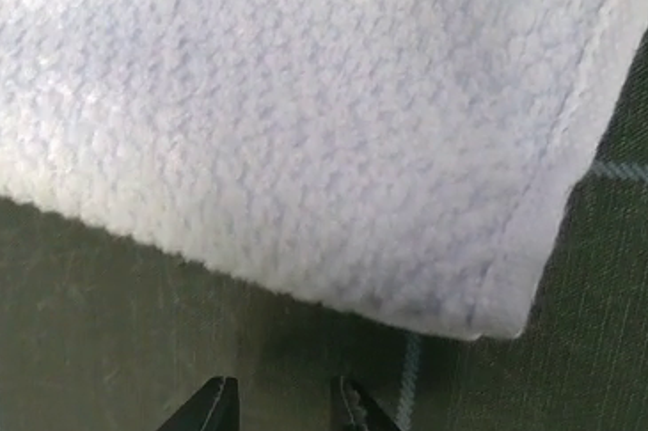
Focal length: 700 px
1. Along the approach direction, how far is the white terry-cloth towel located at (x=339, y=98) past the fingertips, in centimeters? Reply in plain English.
The white terry-cloth towel located at (x=339, y=98) lies ahead of the gripper tips, along the gripper axis, by 2.1 centimeters.
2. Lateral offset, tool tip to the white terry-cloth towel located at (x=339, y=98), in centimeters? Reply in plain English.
The left/right displacement of the white terry-cloth towel located at (x=339, y=98) relative to the tool tip is 1.0 centimeters right.
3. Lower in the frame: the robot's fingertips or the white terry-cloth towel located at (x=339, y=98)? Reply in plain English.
The robot's fingertips are lower in the frame.
